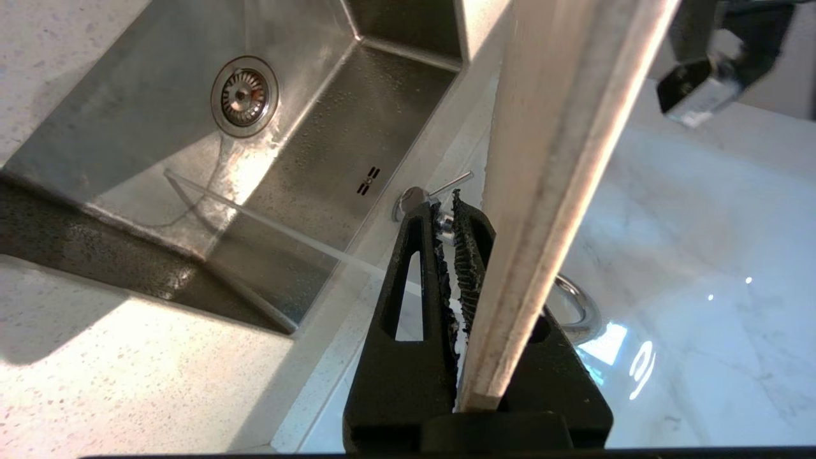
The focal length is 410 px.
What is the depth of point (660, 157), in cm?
77.6
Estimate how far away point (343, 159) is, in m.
0.678
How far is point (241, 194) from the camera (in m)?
0.683
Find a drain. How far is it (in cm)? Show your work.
Location: (245, 87)
Edge pixels: (244, 56), (244, 136)
Size in the image = 136 - 56 = 80 px
True size ≈ 11.9 cm
Depth = focal length * true size / size in the image = 410 * 11.9 / 80 = 61.0 cm
